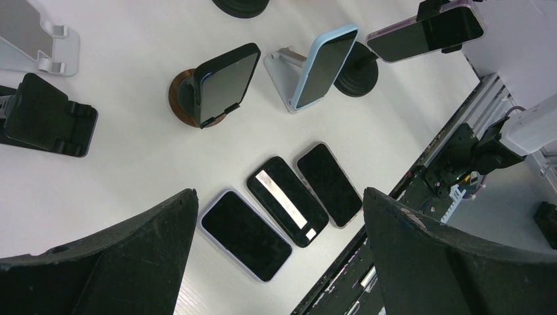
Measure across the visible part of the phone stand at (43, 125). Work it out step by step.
Real span ≈ 7.2 cm
Endpoints: (40, 149), (51, 85)
Span in pixels = sqrt((51 - 40)^2 + (149 - 85)^2) = 65 px
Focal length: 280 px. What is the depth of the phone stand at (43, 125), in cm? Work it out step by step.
Distance = focal length * real span / span in pixels = 280 * 7.2 / 65 = 31.0 cm
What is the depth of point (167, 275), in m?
0.108
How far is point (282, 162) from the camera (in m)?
0.472
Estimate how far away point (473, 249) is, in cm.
7.0
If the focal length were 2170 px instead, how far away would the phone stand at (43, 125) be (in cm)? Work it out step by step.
Distance = focal length * real span / span in pixels = 2170 * 7.2 / 65 = 240.4 cm
